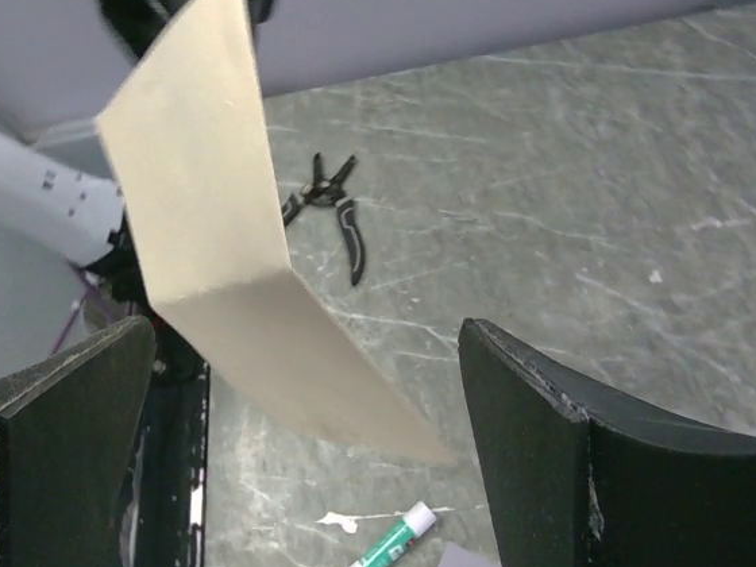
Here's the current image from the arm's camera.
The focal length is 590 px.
<question>The green glue stick at (419, 519), left or right of the fingertips, and how much?</question>
<answer>The left-right offset of the green glue stick at (419, 519) with respect to the end effector is 79 mm right.</answer>
<question>Along the approach vector, what's the offset from the TCP to the green glue stick at (419, 519)?</question>
<answer>Measured along the approach axis, the fingertips are short of the green glue stick at (419, 519) by 61 mm.</answer>
